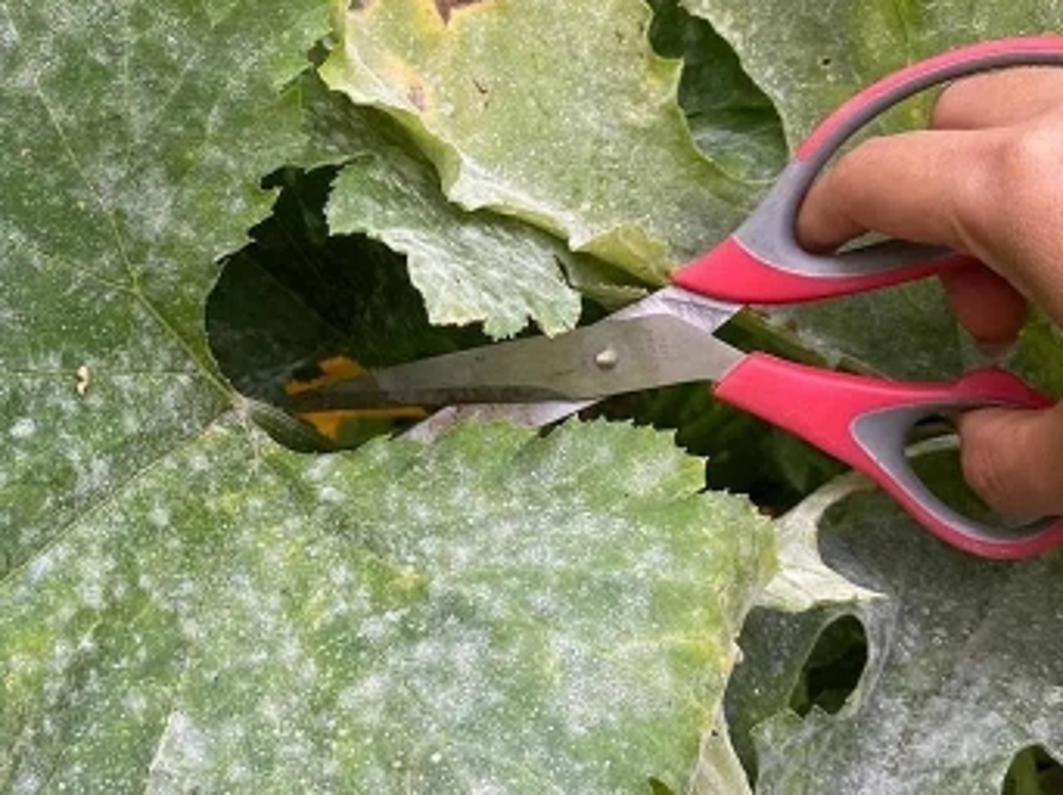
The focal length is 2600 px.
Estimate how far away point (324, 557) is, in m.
0.552
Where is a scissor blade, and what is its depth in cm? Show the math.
Pixel: (542, 367)
Edges: (290, 402), (735, 349)
Apparent size = √((735 - 290)² + (402 - 349)²) = 448 px
Real size ≈ 9.8 cm
Depth = focal length × real size / apparent size = 2600 × 9.8 / 448 = 56.9 cm
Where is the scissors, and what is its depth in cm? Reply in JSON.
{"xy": [769, 281], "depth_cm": 56.8}
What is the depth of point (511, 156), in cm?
58.8
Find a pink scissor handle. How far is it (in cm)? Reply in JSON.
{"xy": [884, 262], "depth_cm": 56.0}
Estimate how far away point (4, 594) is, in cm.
53.8
